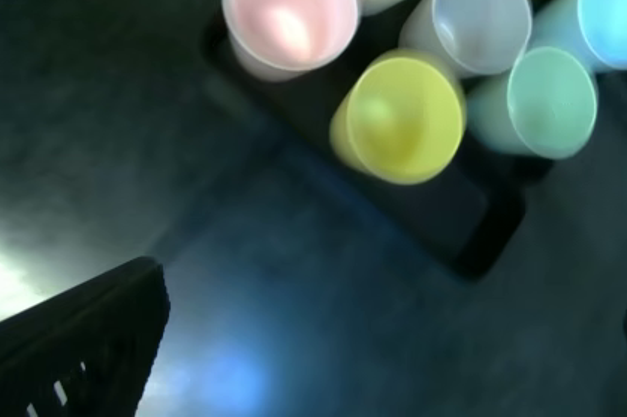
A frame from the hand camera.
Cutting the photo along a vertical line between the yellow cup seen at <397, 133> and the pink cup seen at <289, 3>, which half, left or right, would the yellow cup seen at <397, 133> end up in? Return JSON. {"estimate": "right"}
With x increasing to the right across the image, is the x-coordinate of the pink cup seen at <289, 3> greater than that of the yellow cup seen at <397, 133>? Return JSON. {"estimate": "no"}
